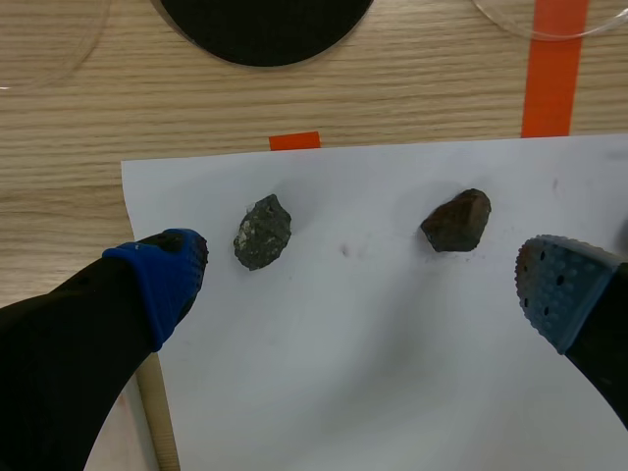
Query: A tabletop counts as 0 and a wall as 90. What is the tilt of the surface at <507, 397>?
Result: 0 degrees.
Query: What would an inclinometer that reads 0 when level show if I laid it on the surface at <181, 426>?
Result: 0 degrees.
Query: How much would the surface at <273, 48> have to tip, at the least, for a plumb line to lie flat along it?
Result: 86 degrees.
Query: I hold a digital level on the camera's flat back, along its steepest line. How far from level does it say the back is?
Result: 17 degrees.
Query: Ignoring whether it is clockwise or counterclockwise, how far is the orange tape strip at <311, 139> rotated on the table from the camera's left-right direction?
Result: 5 degrees.
